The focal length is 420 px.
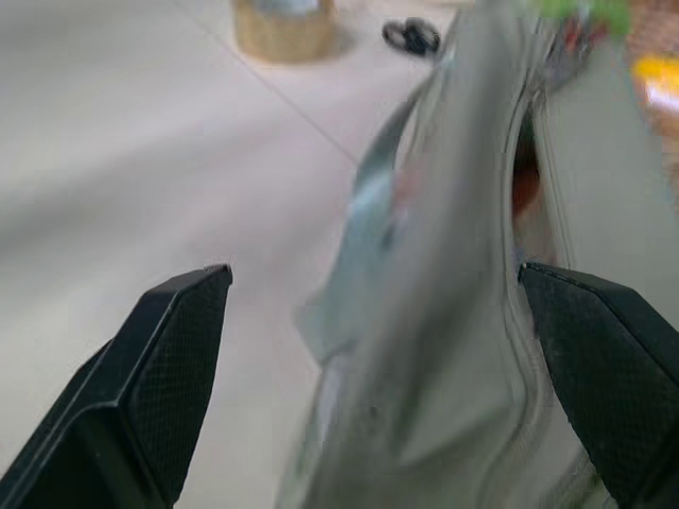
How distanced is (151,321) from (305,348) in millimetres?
165

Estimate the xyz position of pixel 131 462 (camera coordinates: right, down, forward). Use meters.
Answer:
(-0.030, 0.031, 0.061)

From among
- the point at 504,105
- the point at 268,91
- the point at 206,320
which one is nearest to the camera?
the point at 206,320

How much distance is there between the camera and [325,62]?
44.2 cm

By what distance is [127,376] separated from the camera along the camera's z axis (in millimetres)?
60

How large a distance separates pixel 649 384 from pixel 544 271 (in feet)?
0.114

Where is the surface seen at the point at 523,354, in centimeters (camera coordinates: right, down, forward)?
(4.2, 2.3, 9.4)

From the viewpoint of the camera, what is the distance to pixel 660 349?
0.063 meters

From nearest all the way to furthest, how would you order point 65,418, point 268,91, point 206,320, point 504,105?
point 65,418
point 206,320
point 504,105
point 268,91

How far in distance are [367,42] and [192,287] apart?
1.546ft

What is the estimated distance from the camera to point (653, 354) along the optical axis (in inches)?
2.47

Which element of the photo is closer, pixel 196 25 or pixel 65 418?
pixel 65 418

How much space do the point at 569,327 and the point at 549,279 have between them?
0.012 metres

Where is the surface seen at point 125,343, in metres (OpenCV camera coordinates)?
(-0.033, 0.014, 0.066)

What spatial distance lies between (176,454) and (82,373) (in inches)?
0.81

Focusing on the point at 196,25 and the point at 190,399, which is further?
the point at 196,25

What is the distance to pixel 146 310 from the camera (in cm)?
7.3

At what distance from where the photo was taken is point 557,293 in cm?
8.8

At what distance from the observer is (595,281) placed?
0.082 m

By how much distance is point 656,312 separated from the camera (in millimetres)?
70

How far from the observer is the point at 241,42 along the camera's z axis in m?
0.424

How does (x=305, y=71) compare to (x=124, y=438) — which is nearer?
(x=124, y=438)
